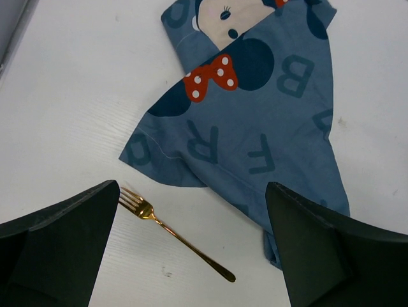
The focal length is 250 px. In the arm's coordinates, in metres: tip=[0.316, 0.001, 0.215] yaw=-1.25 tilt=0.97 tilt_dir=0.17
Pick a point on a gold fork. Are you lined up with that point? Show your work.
Gold fork: at (175, 233)
Spot straight below the gripper: (167, 180)
Offset right in the picture ≈ 0.012 m
Offset up in the picture ≈ -0.074 m
Picture right, in the arm's axes = (cos(yaw), sin(yaw)) = (cos(-1.25), sin(-1.25)) = (0.315, -0.949)
Picture up, in the arm's axes = (-sin(yaw), cos(yaw)) = (0.949, 0.315)
Move = offset right × picture right + offset up × picture up = 0.012 × (0.315, -0.949) + (-0.074) × (0.949, 0.315) = (-0.066, -0.035) m
Target = tip + move = (0.316, 0.001) + (-0.066, -0.035) = (0.250, -0.034) m
Length of the move = √((-0.066)² + (-0.035)²) = 0.075 m
Lined up (within 0.02 m)? 0.075 ≥ 0.02, so no
